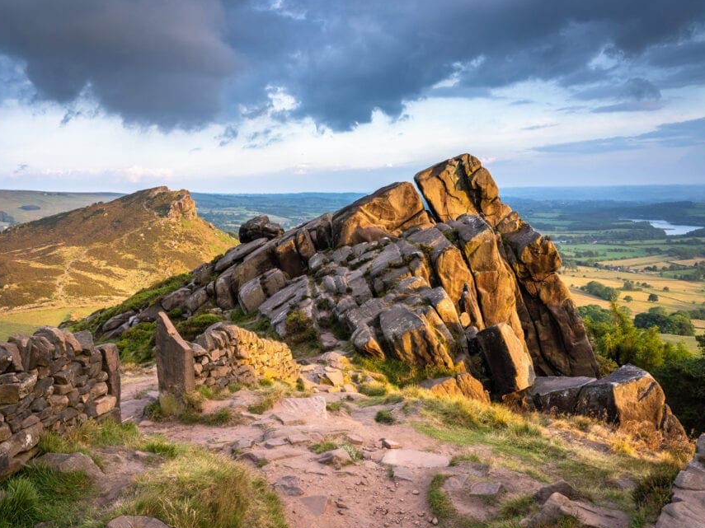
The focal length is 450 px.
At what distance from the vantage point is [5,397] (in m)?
7.66

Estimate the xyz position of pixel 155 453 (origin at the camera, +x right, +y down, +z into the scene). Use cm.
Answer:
(-433, 417, 964)

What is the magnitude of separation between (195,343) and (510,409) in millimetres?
13738

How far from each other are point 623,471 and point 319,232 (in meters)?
29.0

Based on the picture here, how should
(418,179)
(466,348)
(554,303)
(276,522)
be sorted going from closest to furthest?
(276,522) < (466,348) < (554,303) < (418,179)

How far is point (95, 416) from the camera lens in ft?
33.7

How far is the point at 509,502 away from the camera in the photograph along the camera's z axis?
350 inches

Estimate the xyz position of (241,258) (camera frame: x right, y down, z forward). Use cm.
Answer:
(-989, -50, 3929)

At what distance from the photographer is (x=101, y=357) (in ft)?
35.0

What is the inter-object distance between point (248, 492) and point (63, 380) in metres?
4.63

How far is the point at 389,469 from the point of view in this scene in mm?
11016

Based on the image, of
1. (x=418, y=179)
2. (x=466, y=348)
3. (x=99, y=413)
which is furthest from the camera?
(x=418, y=179)

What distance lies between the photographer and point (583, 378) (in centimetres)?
2225

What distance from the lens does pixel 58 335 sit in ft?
30.6

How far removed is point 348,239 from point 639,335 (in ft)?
83.5

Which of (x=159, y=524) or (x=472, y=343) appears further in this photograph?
(x=472, y=343)

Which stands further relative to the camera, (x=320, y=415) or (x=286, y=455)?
(x=320, y=415)

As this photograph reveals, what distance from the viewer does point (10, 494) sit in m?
6.54

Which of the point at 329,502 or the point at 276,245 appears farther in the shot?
the point at 276,245

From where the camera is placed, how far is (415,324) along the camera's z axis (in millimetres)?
21804

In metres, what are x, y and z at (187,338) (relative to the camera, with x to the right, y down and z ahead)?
(-10.72, 4.88, 28.59)

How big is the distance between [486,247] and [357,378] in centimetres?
1467

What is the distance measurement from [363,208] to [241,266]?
11.0 metres
